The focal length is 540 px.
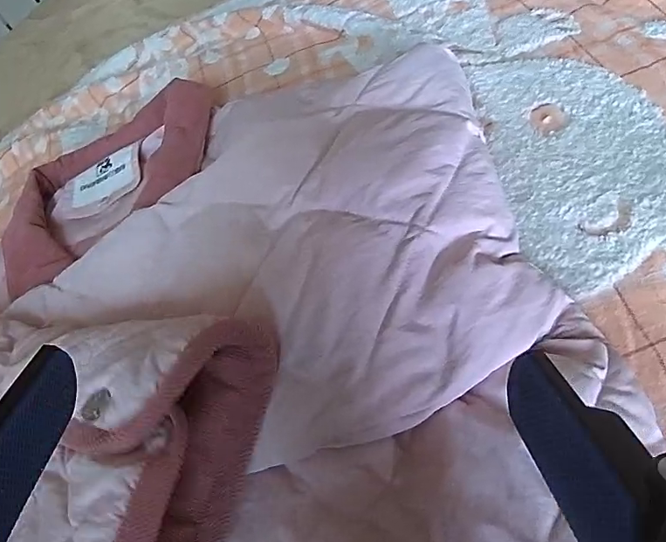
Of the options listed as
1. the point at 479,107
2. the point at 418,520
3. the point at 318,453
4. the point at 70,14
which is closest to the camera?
the point at 418,520

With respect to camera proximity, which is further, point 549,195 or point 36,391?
point 549,195

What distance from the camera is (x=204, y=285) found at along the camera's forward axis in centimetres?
26.2

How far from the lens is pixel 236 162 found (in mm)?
291

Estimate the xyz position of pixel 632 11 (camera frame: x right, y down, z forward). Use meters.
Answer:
(0.212, -0.170, 0.297)

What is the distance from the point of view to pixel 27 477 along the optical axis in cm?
8.4

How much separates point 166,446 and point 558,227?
0.200 meters

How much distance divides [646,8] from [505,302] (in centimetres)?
25.8

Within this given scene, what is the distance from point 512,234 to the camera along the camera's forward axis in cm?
22.4

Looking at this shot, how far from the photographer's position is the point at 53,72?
0.787m

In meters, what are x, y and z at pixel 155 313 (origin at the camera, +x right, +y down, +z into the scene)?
(-0.091, 0.023, 0.267)

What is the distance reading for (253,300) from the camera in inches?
9.60

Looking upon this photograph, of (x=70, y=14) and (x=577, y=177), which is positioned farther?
(x=70, y=14)

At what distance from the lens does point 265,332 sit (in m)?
0.229

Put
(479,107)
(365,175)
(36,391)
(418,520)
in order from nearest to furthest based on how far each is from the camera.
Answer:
(36,391) < (418,520) < (365,175) < (479,107)

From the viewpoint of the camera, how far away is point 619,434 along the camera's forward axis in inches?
3.08

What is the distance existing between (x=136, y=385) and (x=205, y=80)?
0.377m

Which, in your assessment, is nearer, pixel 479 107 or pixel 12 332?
pixel 12 332

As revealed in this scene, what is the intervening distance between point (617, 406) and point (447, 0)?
1.133ft

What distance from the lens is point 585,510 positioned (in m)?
0.076

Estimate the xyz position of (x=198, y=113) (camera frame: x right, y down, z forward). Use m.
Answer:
(-0.101, -0.118, 0.383)

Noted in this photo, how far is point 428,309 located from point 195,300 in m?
0.117

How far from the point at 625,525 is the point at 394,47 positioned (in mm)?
380
